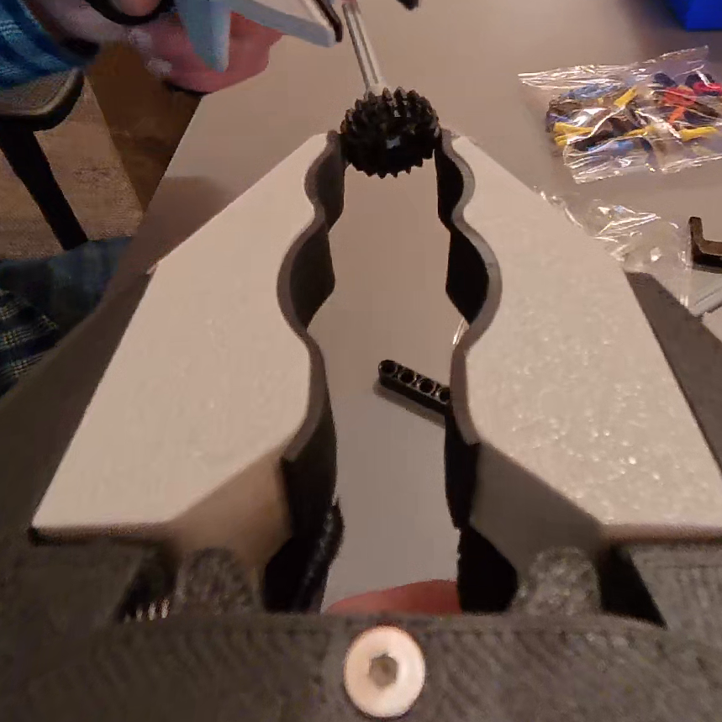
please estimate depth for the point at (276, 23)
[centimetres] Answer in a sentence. It's 15.0 centimeters away.
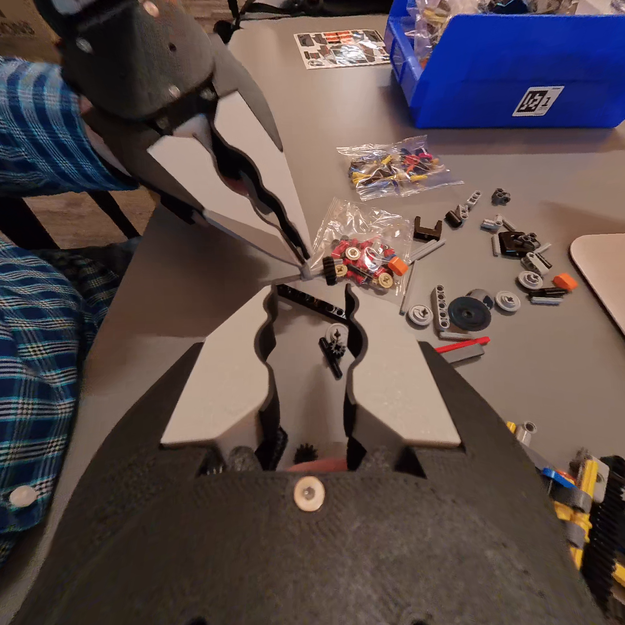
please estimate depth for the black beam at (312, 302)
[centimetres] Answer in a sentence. It's 20.3 centimeters away.
